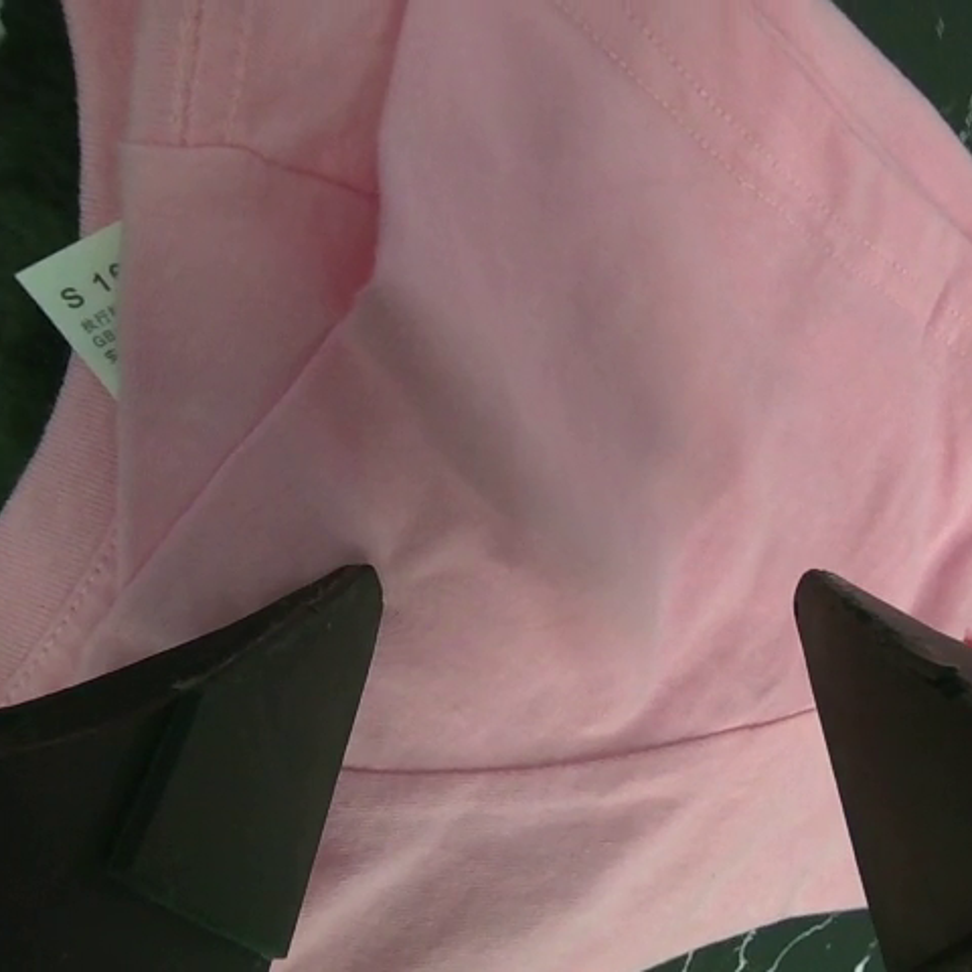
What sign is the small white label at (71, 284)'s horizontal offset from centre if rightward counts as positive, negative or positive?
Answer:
Negative.
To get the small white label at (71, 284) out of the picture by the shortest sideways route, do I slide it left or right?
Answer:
Left.
